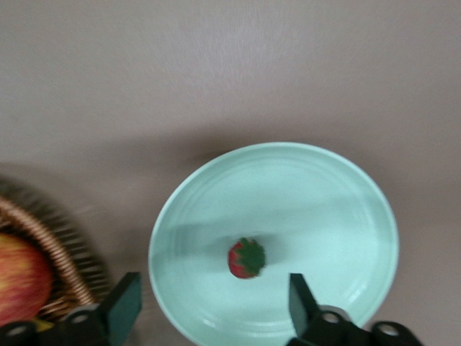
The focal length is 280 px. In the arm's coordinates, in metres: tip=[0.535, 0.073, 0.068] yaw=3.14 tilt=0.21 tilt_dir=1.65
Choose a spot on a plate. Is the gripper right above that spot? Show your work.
Plate: pixel (338, 194)
Spot straight below the gripper: (218, 226)
Gap right in the picture ~ 0.098 m
Gap up in the picture ~ 0.025 m
Picture right, in the arm's axes = (cos(yaw), sin(yaw)) = (cos(3.14), sin(3.14)) = (-1.000, 0.002)
Picture up, in the arm's axes = (-sin(yaw), cos(yaw)) = (-0.002, -1.000)
Move = gap right * picture right + gap up * picture up = 0.098 * (-1.000, 0.002) + 0.025 * (-0.002, -1.000) = (-0.098, -0.025) m
New position = tip + move = (0.535, 0.073) + (-0.098, -0.025) = (0.437, 0.048) m
Length of the move = sqrt((-0.098)**2 + (-0.025)**2) = 0.101 m
Lined up (within 0.02 m)? 0.101 >= 0.02, so no
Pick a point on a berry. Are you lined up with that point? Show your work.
Berry: pixel (246, 258)
Spot straight below the gripper: (218, 226)
Gap right in the picture ~ 0.021 m
Gap up in the picture ~ -0.015 m
Picture right, in the arm's axes = (cos(yaw), sin(yaw)) = (cos(3.14), sin(3.14)) = (-1.000, 0.002)
Picture up, in the arm's axes = (-sin(yaw), cos(yaw)) = (-0.002, -1.000)
Move = gap right * picture right + gap up * picture up = 0.021 * (-1.000, 0.002) + (-0.015) * (-0.002, -1.000) = (-0.021, 0.015) m
New position = tip + move = (0.535, 0.073) + (-0.021, 0.015) = (0.514, 0.088) m
Length of the move = sqrt((-0.021)**2 + 0.015**2) = 0.026 m
Lined up (within 0.02 m)? 0.026 >= 0.02, so no
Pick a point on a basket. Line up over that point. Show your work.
Basket: pixel (50, 238)
Spot straight below the gripper: (218, 226)
Gap right in the picture ~ -0.120 m
Gap up in the picture ~ 0.009 m, ignoring height (the point only appears below the landing spot because of the viewpoint)
Picture right, in the arm's axes = (cos(yaw), sin(yaw)) = (cos(3.14), sin(3.14)) = (-1.000, 0.002)
Picture up, in the arm's axes = (-sin(yaw), cos(yaw)) = (-0.002, -1.000)
Move = gap right * picture right + gap up * picture up = -0.120 * (-1.000, 0.002) + 0.009 * (-0.002, -1.000) = (0.120, -0.009) m
New position = tip + move = (0.535, 0.073) + (0.120, -0.009) = (0.655, 0.064) m
Length of the move = sqrt(0.120**2 + (-0.009)**2) = 0.120 m
Lined up before the move (within 0.02 m)? 0.120 >= 0.02, so no
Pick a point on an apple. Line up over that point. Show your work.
Apple: pixel (21, 277)
Spot straight below the gripper: (218, 226)
Gap right in the picture ~ -0.132 m
Gap up in the picture ~ -0.009 m
Picture right, in the arm's axes = (cos(yaw), sin(yaw)) = (cos(3.14), sin(3.14)) = (-1.000, 0.002)
Picture up, in the arm's axes = (-sin(yaw), cos(yaw)) = (-0.002, -1.000)
Move = gap right * picture right + gap up * picture up = -0.132 * (-1.000, 0.002) + (-0.009) * (-0.002, -1.000) = (0.132, 0.009) m
New position = tip + move = (0.535, 0.073) + (0.132, 0.009) = (0.667, 0.082) m
Length of the move = sqrt(0.132**2 + 0.009**2) = 0.132 m
Lined up before the move (within 0.02 m)? 0.132 >= 0.02, so no
